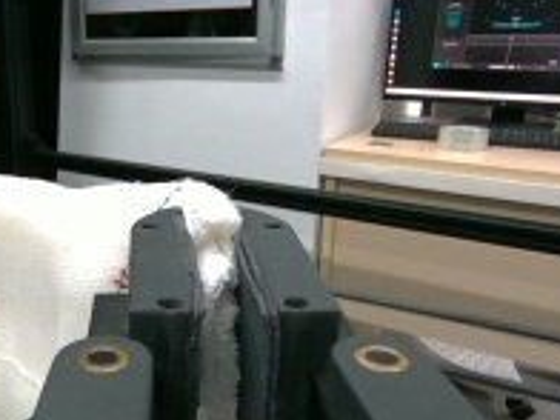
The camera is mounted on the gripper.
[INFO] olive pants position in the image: Not visible.
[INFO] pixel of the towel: (21, 292)
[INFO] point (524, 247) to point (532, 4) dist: 0.83 metres.
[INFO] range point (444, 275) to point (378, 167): 0.28 metres.
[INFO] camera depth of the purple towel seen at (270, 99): Not in this picture.
